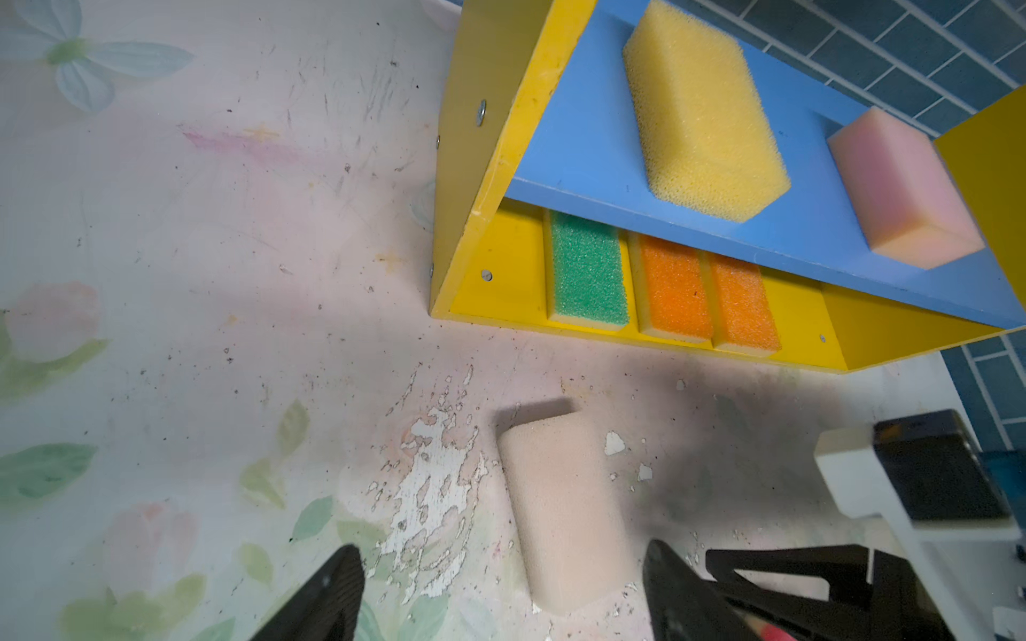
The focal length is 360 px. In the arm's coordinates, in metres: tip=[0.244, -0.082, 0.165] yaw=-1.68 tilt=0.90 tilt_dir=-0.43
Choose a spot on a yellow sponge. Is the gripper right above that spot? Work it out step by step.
Yellow sponge: pixel (714, 163)
Going straight down, the gripper lands at: (406, 526)
Gap right in the picture ≈ 0.106 m
Gap up in the picture ≈ 0.151 m
Picture right, in the arm's axes = (cos(yaw), sin(yaw)) = (cos(-1.68), sin(-1.68)) = (-0.109, -0.994)
Picture up, in the arm's axes = (-sin(yaw), cos(yaw)) = (0.994, -0.109)
Move = gap right × picture right + gap up × picture up = 0.106 × (-0.109, -0.994) + 0.151 × (0.994, -0.109) = (0.139, -0.122) m
New position = tip + move = (0.244, -0.082) + (0.139, -0.122) = (0.383, -0.204) m
Distance to move = √(0.139² + (-0.122)²) = 0.185 m
Lined up (within 0.02 m)? 0.185 ≥ 0.02, so no
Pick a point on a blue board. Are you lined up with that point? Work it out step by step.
Blue board: pixel (582, 165)
Going straight down, the gripper lands at: (406, 526)
Gap right in the picture ≈ 0.050 m
Gap up in the picture ≈ 0.156 m
Picture right, in the arm's axes = (cos(yaw), sin(yaw)) = (cos(-1.68), sin(-1.68)) = (-0.109, -0.994)
Picture up, in the arm's axes = (-sin(yaw), cos(yaw)) = (0.994, -0.109)
Move = gap right × picture right + gap up × picture up = 0.050 × (-0.109, -0.994) + 0.156 × (0.994, -0.109) = (0.150, -0.067) m
New position = tip + move = (0.244, -0.082) + (0.150, -0.067) = (0.394, -0.149) m
Distance to move = √(0.150² + (-0.067)²) = 0.164 m
Lined up (within 0.02 m)? 0.164 ≥ 0.02, so no
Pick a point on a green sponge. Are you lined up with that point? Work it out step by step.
Green sponge: pixel (585, 295)
Going straight down, the gripper lands at: (406, 526)
Gap right in the picture ≈ 0.128 m
Gap up in the picture ≈ 0.162 m
Picture right, in the arm's axes = (cos(yaw), sin(yaw)) = (cos(-1.68), sin(-1.68)) = (-0.109, -0.994)
Picture up, in the arm's axes = (-sin(yaw), cos(yaw)) = (0.994, -0.109)
Move = gap right × picture right + gap up × picture up = 0.128 × (-0.109, -0.994) + 0.162 × (0.994, -0.109) = (0.147, -0.145) m
New position = tip + move = (0.244, -0.082) + (0.147, -0.145) = (0.391, -0.227) m
Distance to move = √(0.147² + (-0.145)²) = 0.206 m
Lined up (within 0.02 m)? 0.206 ≥ 0.02, so no
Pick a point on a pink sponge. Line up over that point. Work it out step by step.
Pink sponge: pixel (917, 223)
Going straight down, the gripper lands at: (406, 526)
Gap right in the picture ≈ 0.283 m
Gap up in the picture ≈ 0.167 m
Picture right, in the arm's axes = (cos(yaw), sin(yaw)) = (cos(-1.68), sin(-1.68)) = (-0.109, -0.994)
Picture up, in the arm's axes = (-sin(yaw), cos(yaw)) = (0.994, -0.109)
Move = gap right × picture right + gap up × picture up = 0.283 × (-0.109, -0.994) + 0.167 × (0.994, -0.109) = (0.135, -0.300) m
New position = tip + move = (0.244, -0.082) + (0.135, -0.300) = (0.379, -0.382) m
Distance to move = √(0.135² + (-0.300)²) = 0.329 m
Lined up to begin with (within 0.02 m)? 0.329 ≥ 0.02, so no
